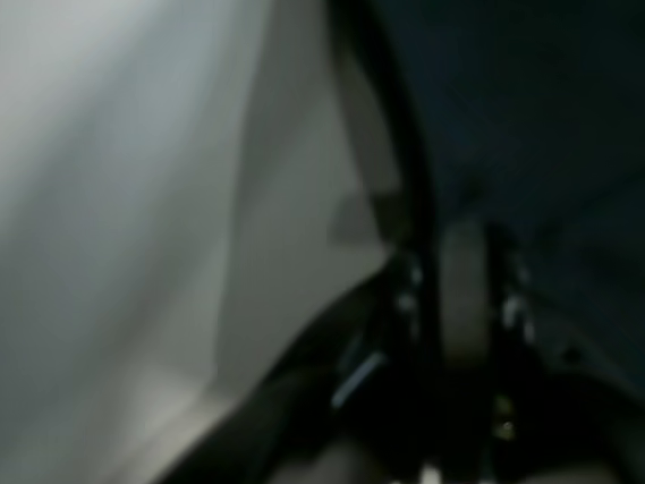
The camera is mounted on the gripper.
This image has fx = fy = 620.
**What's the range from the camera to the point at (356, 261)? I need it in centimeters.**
16.4 centimeters

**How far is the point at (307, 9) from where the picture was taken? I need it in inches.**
6.9 inches

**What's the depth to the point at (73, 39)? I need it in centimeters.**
17.4 centimeters

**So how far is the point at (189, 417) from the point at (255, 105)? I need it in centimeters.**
8.1 centimeters

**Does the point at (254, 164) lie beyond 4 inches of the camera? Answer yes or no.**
yes

